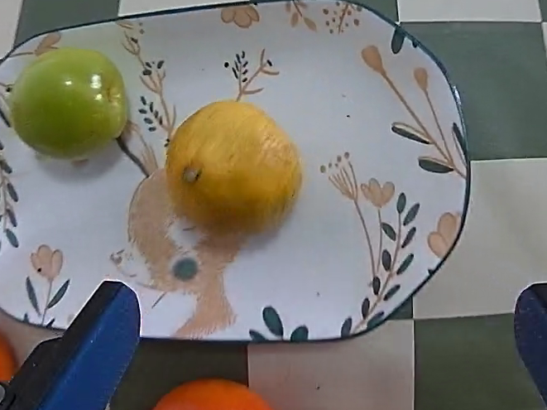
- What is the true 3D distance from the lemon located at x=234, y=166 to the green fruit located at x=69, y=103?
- ~0.087 metres.
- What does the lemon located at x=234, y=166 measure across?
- ~0.055 metres.
